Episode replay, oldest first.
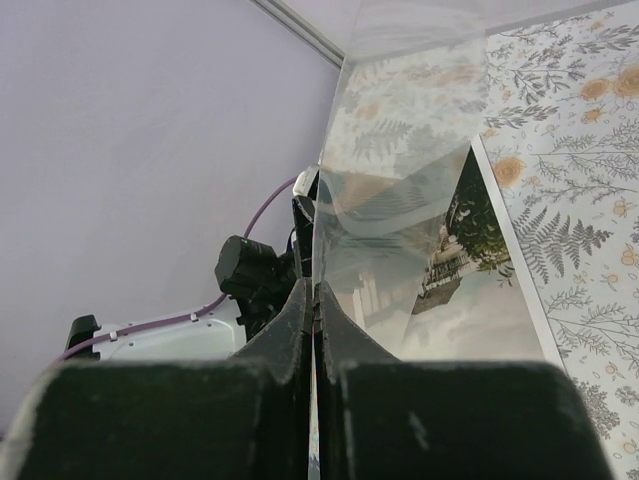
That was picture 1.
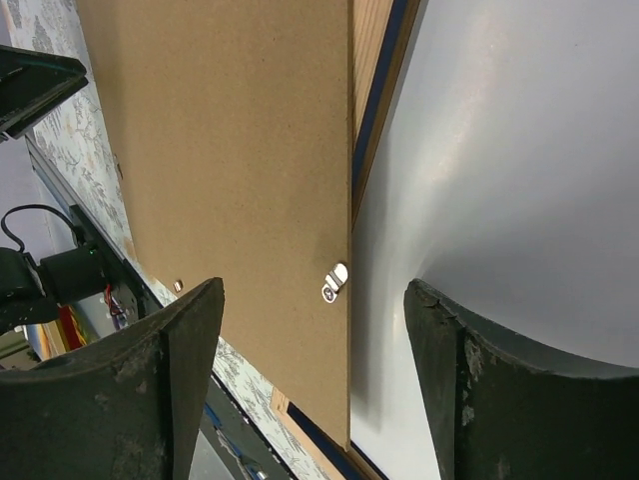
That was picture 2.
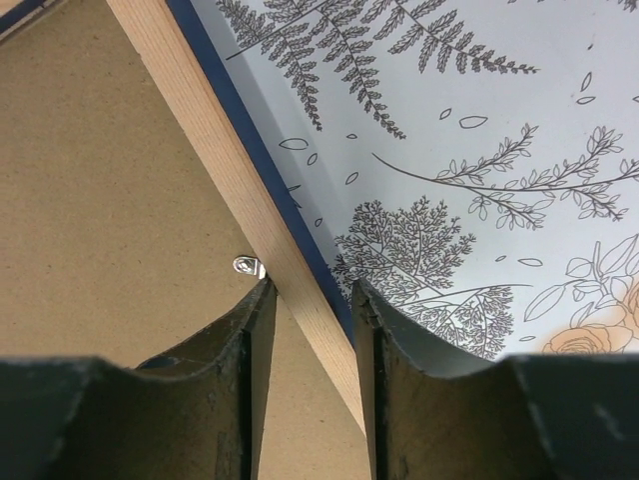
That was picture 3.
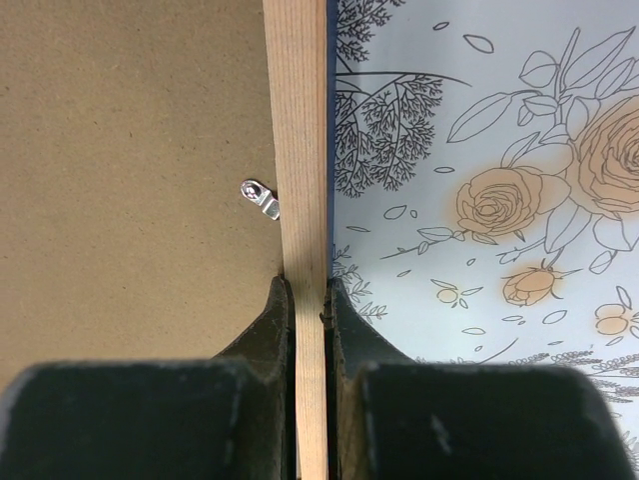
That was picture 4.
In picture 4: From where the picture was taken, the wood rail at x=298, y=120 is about 11.8 centimeters away.
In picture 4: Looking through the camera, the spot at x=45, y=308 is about 18.2 centimeters away.
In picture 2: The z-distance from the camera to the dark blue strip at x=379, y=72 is 12.5 centimeters.
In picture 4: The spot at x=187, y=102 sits 12.7 centimeters from the camera.
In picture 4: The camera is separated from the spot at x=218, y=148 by 13.4 centimeters.
